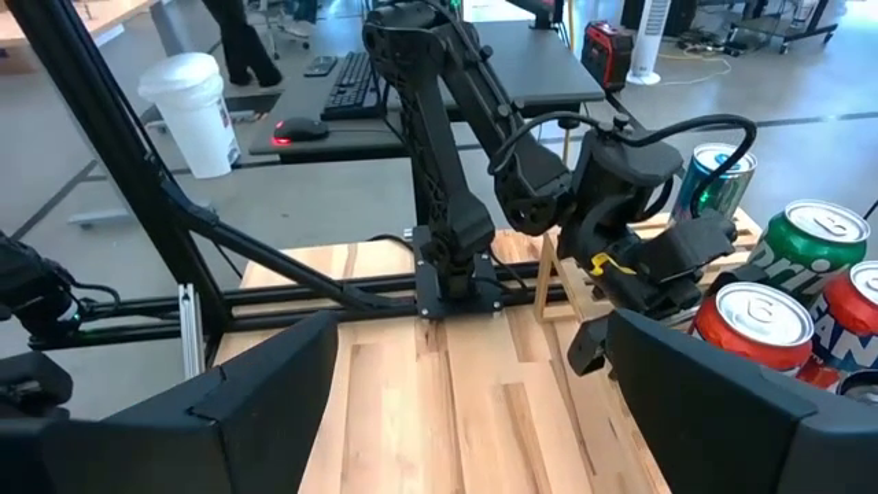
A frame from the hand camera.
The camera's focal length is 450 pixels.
Will the fingertips stop short of the green sprite can located at 812,240 if the gripper is pushed forward 0.12 m? Answer yes or no.
Yes.
The gripper should back off from the lid located at 760,310; which way should it move sideways?
Left.
Left or right: which lateral move takes the gripper away from the green sprite can located at 812,240?
Left.
